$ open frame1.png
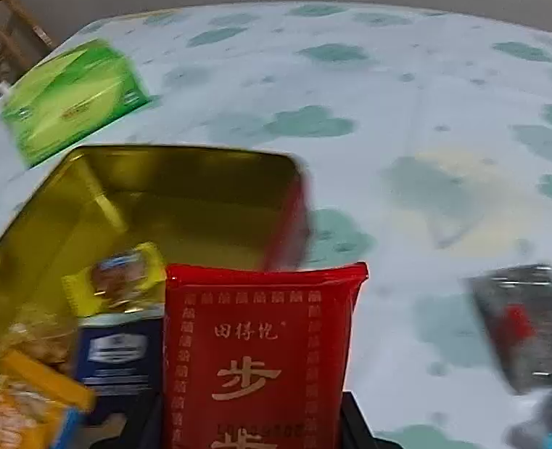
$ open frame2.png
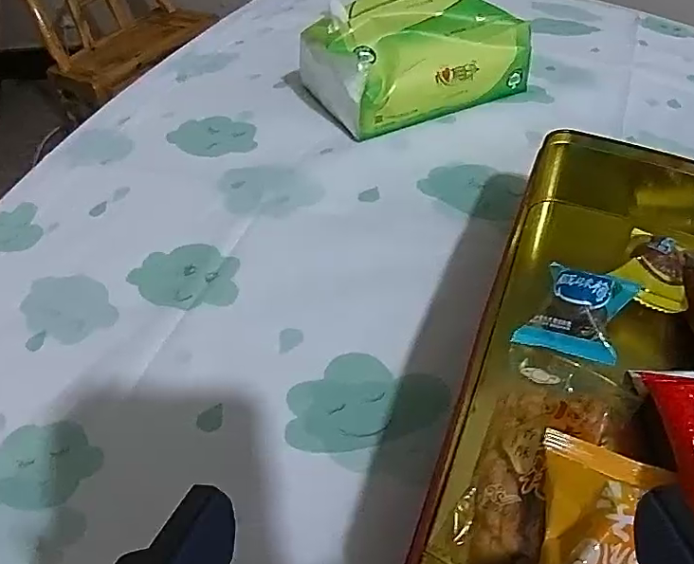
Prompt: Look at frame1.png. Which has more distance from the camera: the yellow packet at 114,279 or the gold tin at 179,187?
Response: My answer is the gold tin.

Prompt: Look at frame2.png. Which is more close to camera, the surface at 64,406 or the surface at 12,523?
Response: It's the surface at 12,523.

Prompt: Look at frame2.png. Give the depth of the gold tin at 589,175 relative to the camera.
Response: I'd say 27.5 cm.

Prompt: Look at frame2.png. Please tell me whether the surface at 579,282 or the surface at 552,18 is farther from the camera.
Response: My answer is the surface at 552,18.

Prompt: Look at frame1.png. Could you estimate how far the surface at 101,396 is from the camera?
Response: It's roughly 19.5 cm from the lens.

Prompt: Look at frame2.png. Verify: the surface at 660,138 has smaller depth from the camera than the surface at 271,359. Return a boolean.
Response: false

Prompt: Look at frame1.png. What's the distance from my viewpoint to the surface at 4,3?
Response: Looks like 131.6 cm.

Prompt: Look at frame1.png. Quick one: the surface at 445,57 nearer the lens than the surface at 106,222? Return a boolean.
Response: false

